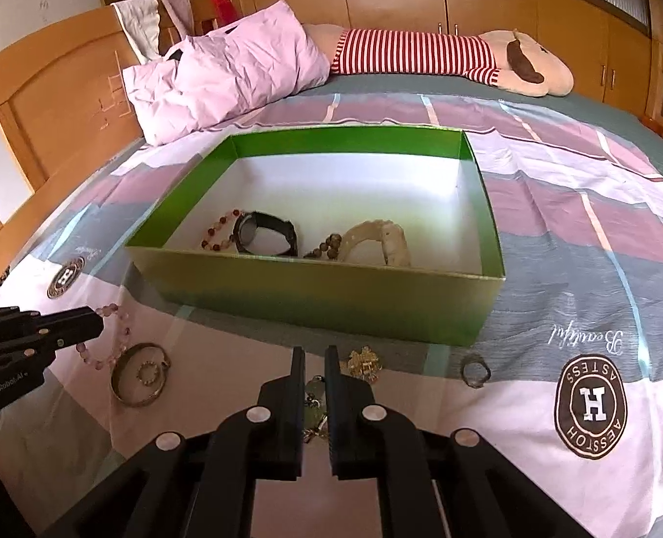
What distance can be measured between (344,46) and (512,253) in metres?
0.881

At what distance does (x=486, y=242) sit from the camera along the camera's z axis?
17.6 cm

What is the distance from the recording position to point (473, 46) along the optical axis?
666 millimetres

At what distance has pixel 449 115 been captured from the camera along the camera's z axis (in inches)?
18.92

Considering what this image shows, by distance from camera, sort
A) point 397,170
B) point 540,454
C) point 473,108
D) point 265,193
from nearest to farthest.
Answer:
point 540,454, point 397,170, point 265,193, point 473,108

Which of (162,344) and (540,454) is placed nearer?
(540,454)

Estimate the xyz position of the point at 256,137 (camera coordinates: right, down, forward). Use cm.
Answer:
(-8.6, -15.6, 32.1)

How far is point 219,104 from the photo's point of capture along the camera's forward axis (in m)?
0.584

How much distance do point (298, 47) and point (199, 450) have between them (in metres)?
0.859

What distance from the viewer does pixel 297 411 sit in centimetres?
8.0

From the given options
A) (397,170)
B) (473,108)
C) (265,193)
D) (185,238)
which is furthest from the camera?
(473,108)

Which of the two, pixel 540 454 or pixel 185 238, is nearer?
pixel 540 454

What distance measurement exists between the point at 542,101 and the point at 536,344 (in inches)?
31.98

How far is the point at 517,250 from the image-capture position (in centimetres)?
23.9

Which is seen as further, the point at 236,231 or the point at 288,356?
the point at 236,231

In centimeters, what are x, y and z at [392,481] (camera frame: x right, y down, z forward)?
(1.4, 4.5, 5.1)

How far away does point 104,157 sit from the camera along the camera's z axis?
0.550 metres

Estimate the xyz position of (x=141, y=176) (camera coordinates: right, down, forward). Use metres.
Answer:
(-0.366, -0.185, 0.479)

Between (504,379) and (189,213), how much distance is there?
31.3 centimetres

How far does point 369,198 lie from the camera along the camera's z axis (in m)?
0.315

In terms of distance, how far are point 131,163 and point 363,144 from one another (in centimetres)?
57.4

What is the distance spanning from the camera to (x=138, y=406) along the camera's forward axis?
0.586 ft

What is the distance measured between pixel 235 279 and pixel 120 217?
348mm
